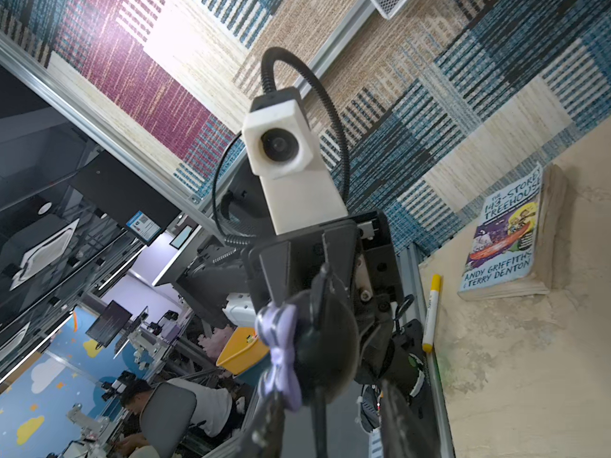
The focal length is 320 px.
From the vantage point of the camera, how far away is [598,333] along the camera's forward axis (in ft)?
0.982

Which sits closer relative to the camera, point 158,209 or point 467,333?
point 467,333

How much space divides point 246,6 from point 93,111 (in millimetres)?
403

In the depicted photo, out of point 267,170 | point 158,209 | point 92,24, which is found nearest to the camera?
point 267,170

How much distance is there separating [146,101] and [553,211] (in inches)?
29.69

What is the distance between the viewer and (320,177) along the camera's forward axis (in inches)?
7.89

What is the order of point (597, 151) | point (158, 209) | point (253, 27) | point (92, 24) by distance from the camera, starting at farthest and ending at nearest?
point (158, 209)
point (92, 24)
point (253, 27)
point (597, 151)

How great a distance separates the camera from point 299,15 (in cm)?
55.2

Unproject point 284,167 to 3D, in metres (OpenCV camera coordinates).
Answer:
(-0.011, -0.033, 0.184)

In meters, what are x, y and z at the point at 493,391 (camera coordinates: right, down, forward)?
(0.219, 0.177, 0.355)

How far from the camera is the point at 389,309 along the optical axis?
210mm

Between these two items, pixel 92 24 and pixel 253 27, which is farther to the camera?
pixel 92 24

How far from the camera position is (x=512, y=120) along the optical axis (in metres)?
0.556

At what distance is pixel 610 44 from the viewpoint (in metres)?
0.473

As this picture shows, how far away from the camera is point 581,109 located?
20.59 inches

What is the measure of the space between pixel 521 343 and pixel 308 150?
1.170 feet

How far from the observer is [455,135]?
591mm

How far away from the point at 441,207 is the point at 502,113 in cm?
20.3

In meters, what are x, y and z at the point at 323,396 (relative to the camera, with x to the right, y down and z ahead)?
(0.007, 0.052, 0.106)

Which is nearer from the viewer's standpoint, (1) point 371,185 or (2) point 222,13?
(2) point 222,13

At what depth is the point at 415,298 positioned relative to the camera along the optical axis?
586mm

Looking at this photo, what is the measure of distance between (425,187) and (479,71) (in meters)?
0.220

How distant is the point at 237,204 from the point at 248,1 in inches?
17.35
